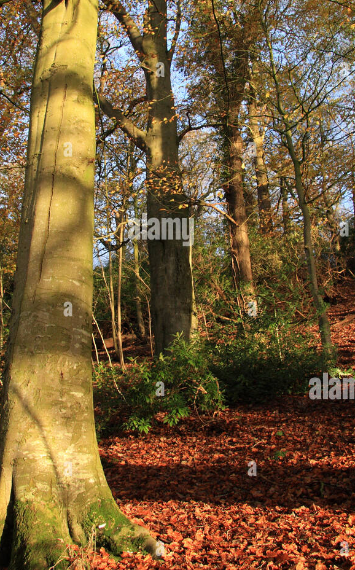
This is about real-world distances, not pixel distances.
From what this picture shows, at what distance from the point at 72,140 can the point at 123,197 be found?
5972mm

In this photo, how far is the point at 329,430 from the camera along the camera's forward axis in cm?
567

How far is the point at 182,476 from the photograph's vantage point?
5209 millimetres

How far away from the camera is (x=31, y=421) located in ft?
9.79

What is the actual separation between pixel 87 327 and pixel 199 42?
11.7m

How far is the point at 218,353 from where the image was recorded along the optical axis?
8227 millimetres

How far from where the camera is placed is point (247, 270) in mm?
12101

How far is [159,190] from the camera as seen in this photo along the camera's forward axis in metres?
9.08

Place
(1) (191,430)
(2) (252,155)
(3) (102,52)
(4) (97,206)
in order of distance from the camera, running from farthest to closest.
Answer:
(2) (252,155)
(3) (102,52)
(4) (97,206)
(1) (191,430)

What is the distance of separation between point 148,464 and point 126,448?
2.81ft

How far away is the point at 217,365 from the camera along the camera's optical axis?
26.5 feet

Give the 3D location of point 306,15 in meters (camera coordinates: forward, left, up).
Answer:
(10.91, -3.05, 6.37)

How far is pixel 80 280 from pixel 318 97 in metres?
7.02

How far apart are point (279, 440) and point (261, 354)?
2.42m

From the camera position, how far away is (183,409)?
6.86 metres

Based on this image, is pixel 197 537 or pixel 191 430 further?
pixel 191 430

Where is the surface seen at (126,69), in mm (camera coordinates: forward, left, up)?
(10475, 1160, 4924)

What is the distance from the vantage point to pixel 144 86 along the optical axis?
40.6 ft

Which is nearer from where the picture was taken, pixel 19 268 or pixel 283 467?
pixel 19 268

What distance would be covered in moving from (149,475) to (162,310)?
13.1 ft

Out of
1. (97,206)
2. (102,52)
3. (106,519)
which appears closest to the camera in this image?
(106,519)

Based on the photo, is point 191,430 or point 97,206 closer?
point 191,430

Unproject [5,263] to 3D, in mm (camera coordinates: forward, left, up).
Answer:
(11930, 4425, 568)
